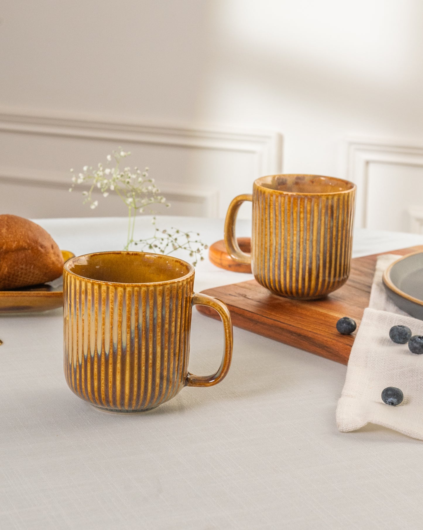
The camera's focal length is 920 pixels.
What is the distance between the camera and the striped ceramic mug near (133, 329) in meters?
0.562 metres
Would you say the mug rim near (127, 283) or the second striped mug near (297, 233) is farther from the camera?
the second striped mug
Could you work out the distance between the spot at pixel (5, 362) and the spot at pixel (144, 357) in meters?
0.139 metres
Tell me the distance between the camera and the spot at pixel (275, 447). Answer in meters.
0.558 metres
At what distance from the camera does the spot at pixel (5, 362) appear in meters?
0.657 metres
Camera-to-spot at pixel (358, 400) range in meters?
0.594 metres
